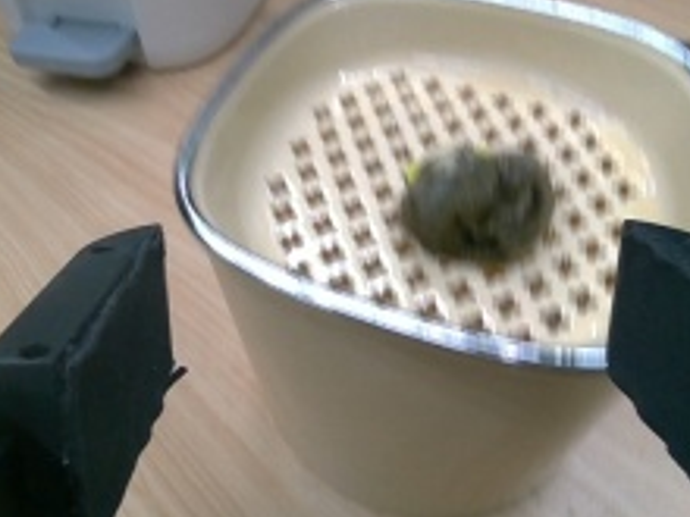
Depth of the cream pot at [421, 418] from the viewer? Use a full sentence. The cream pot at [421, 418] appears at a camera distance of 18.1 cm.
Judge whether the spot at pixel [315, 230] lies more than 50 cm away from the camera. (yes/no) no
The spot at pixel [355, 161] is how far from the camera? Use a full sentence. The spot at pixel [355, 161] has a depth from the camera of 20.9 cm.
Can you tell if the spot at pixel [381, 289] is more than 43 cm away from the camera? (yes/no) no
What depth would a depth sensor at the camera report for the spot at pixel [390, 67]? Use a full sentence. Seen from the camera, the spot at pixel [390, 67] lies at a depth of 23.7 cm.
